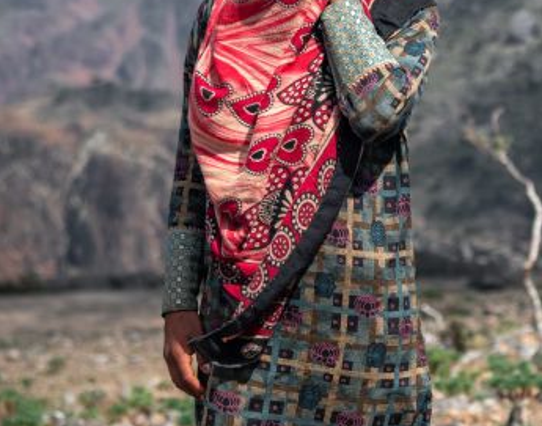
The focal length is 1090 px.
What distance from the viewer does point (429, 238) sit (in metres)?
39.9

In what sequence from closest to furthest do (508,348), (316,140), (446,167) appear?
(316,140)
(508,348)
(446,167)

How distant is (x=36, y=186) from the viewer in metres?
64.5

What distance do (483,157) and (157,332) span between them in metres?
29.5

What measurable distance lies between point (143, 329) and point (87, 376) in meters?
6.13

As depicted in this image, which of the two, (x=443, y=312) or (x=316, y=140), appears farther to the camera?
(x=443, y=312)

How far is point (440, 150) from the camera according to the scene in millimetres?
46533

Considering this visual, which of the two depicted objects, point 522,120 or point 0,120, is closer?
point 522,120

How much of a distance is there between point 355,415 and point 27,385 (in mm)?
8078

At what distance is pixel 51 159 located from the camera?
64.2 meters

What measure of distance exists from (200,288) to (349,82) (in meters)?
0.63

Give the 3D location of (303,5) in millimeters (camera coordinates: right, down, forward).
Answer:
(68, -425, 2208)

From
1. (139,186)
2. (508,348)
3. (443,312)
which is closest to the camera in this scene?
(508,348)

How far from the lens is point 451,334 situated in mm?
8994

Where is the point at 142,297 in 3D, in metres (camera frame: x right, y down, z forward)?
(-3.01, 1.97, 25.64)

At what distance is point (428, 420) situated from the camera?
235 centimetres

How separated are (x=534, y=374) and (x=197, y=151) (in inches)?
170

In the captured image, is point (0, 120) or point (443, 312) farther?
point (0, 120)

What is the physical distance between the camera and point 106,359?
12501 millimetres

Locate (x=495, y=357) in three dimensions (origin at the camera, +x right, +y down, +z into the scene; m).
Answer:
(1.51, 0.97, 7.33)

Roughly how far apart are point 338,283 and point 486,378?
16.7 ft

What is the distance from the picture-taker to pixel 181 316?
237 centimetres

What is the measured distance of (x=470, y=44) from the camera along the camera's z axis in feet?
179
